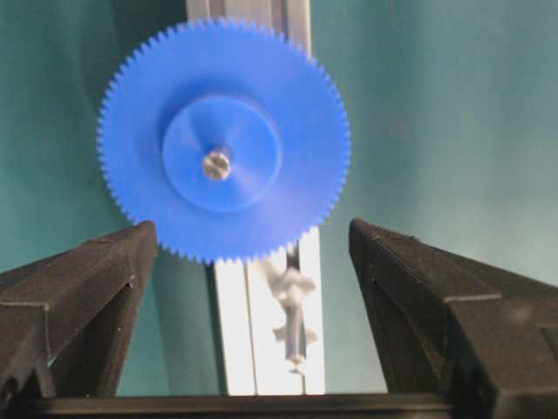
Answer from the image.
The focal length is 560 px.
Depth check: is the large gear @ 224,138 in front of point 542,335 from the camera's point of view? (yes/no)
no
distance from camera to the metal shaft @ 215,165? Use meters.
approximately 0.235 meters
For this image, determine the depth of point 512,277. Use meters.
approximately 0.108 meters
